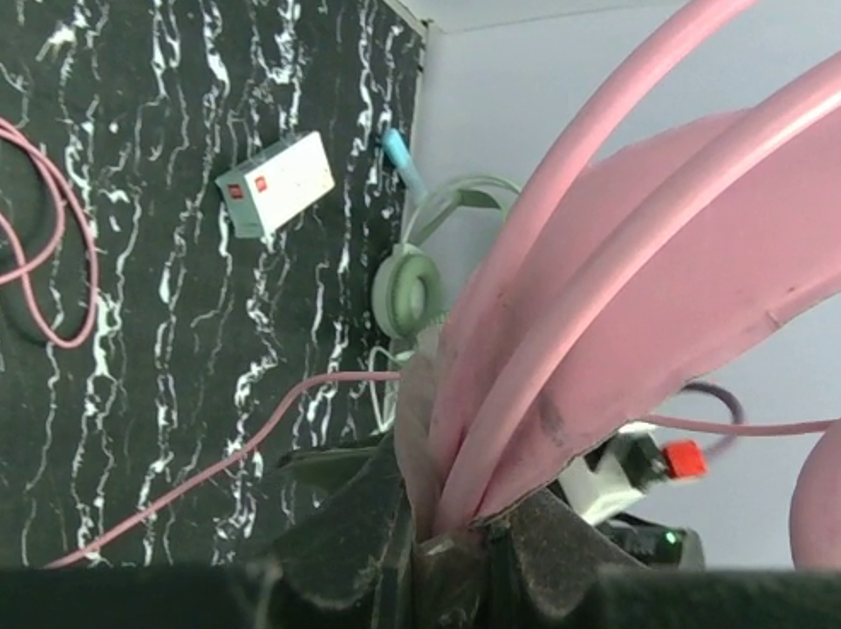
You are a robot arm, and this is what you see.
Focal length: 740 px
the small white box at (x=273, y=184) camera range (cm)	63.2
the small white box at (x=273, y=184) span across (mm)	61
